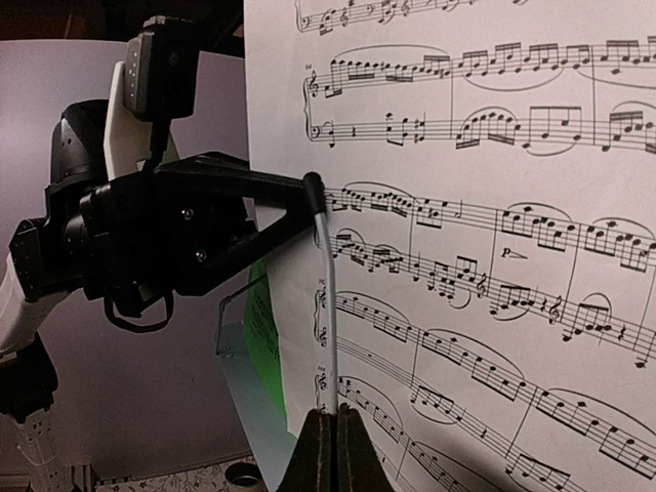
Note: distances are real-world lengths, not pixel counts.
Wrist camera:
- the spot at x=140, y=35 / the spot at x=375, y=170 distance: 13.0 cm
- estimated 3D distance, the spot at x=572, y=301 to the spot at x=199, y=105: 74.5 cm
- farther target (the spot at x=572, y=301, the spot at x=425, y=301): the spot at x=425, y=301
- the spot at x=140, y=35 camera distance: 12.9 cm
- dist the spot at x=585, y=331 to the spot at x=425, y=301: 5.2 cm
